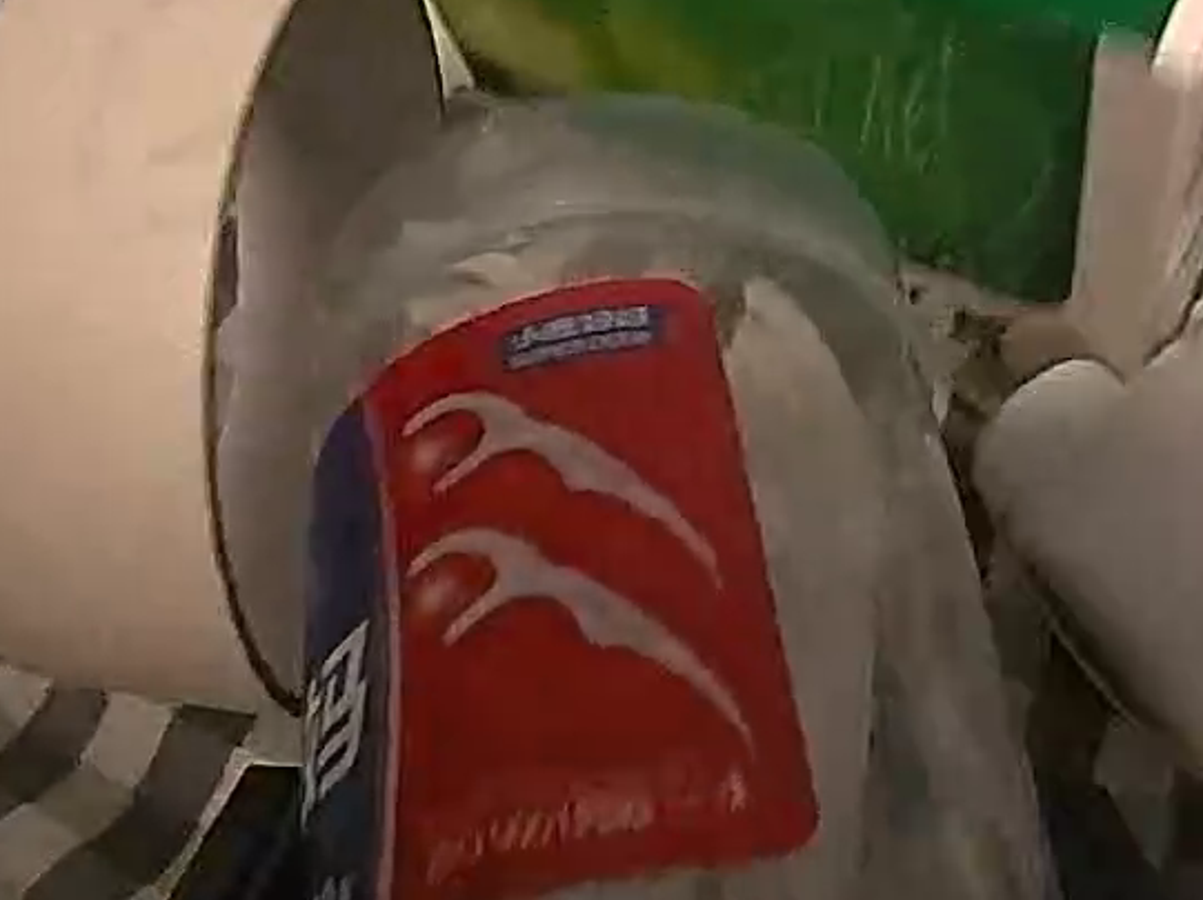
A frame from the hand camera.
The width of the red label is 2.6 cm.
